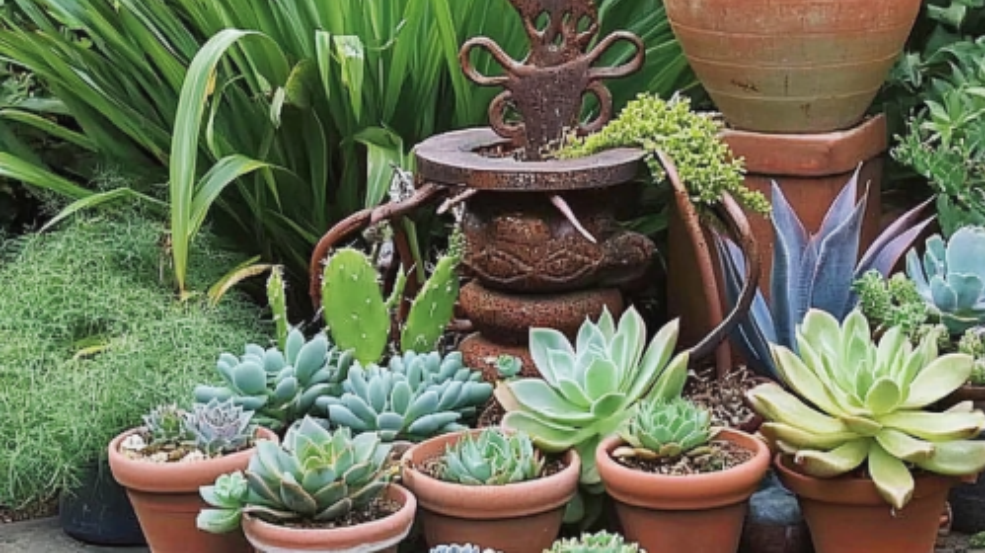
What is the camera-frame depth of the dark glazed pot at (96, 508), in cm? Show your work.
Edges: (102, 458), (102, 546)
True size across the line of sight ≈ 18.2 cm
Size in pixels = 546 - 458 = 88 px
Focal length ≈ 3030 px
Depth = focal length · true size / size in pixels = 3030 · 18.2 / 88 = 626.7 cm
